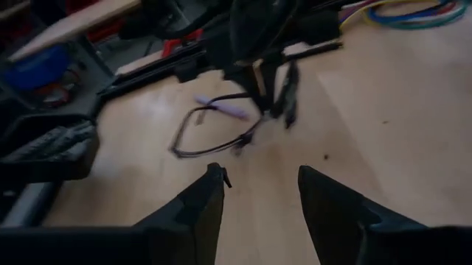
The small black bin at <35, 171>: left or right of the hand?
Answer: Left.
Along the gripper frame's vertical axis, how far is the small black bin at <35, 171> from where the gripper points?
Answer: 101 millimetres down.
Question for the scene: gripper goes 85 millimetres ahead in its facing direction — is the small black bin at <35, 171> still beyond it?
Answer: Yep.
